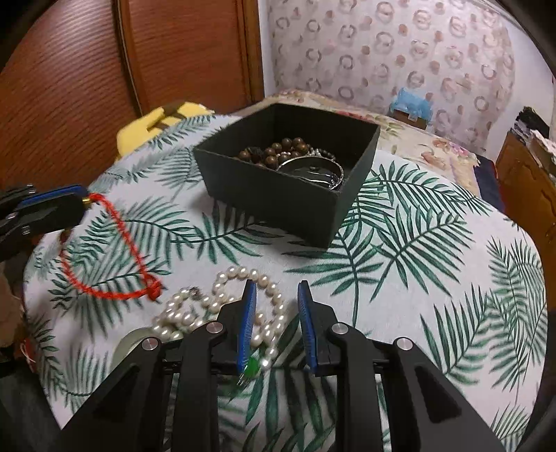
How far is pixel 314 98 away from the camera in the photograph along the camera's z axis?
114.6 cm

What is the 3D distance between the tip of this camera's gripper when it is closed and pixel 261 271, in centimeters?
2.6

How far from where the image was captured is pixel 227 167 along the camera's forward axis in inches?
5.92

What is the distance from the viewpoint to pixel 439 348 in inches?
3.93

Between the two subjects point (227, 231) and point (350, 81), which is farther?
point (350, 81)

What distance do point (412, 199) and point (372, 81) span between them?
1.919m

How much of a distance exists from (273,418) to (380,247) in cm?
14.3

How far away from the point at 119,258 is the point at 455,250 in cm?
31.6

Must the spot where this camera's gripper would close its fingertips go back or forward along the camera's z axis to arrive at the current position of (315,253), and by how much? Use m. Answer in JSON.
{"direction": "forward", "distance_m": 0.028}

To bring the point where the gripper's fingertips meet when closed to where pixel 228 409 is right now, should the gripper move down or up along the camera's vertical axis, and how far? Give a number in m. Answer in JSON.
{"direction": "down", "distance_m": 0.066}

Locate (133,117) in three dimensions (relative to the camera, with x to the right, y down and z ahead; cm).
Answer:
(-60.1, -48.9, 64.3)

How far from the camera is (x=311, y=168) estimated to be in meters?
0.195

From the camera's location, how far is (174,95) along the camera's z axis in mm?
735

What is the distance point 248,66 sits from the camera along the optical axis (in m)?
1.003

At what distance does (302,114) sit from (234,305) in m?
0.210

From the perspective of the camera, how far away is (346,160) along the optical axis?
0.218 m

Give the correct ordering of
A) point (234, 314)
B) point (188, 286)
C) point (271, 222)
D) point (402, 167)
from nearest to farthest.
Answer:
point (234, 314), point (188, 286), point (271, 222), point (402, 167)

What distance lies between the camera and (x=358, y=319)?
0.124 metres

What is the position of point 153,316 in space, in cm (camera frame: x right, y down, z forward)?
(-9.1, 6.0, 13.0)

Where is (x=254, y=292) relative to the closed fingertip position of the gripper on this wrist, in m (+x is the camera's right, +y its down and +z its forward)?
(-0.013, -0.005, -0.016)

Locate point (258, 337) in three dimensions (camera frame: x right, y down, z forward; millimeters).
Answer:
(-11, 60, 115)

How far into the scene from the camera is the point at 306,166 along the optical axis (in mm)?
195

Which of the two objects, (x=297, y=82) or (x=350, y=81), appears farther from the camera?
(x=297, y=82)

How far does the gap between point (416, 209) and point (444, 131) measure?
77.39 inches

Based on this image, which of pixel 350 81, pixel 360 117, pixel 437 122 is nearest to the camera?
pixel 360 117

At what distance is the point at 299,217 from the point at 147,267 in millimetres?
133

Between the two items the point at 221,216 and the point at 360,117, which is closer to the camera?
the point at 221,216
